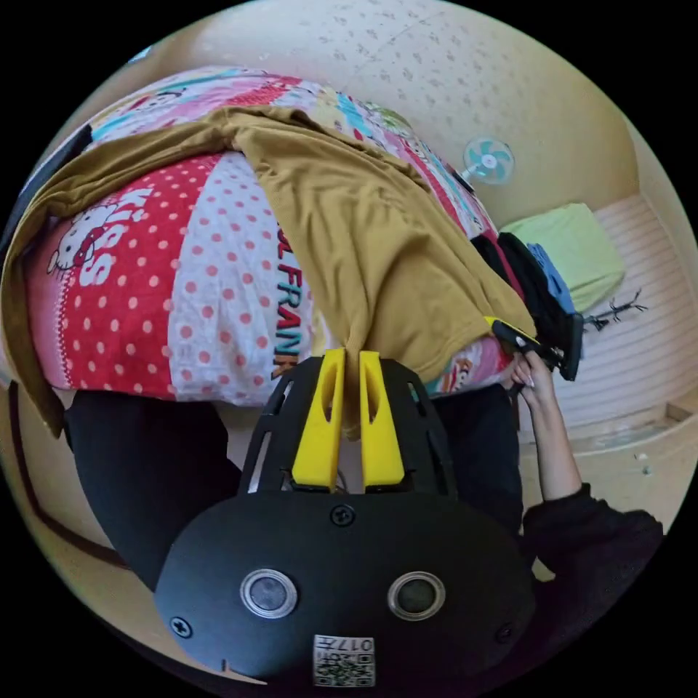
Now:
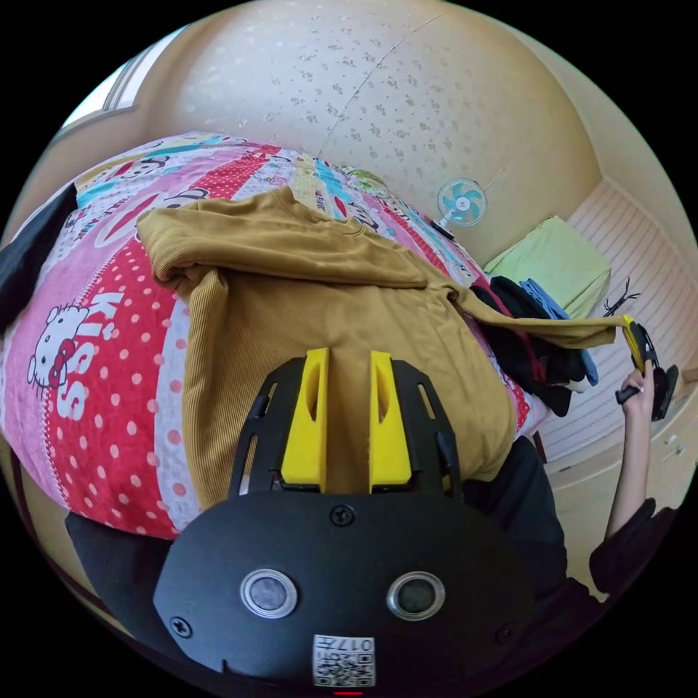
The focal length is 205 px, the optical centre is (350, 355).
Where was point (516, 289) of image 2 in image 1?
[522, 249]
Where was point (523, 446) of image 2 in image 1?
[496, 394]
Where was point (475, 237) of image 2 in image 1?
[495, 196]
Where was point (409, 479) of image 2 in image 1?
on the gripper
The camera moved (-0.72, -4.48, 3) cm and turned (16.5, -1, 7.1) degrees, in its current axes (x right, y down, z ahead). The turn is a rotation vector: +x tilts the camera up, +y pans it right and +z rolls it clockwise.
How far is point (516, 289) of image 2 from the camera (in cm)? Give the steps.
Match in image 1: (522, 249)
Lens distortion: too large to triangulate
Depth ≈ 43.9 cm
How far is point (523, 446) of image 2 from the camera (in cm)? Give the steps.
Match in image 1: (496, 394)
Lens distortion: too large to triangulate
Depth ≈ 32.7 cm
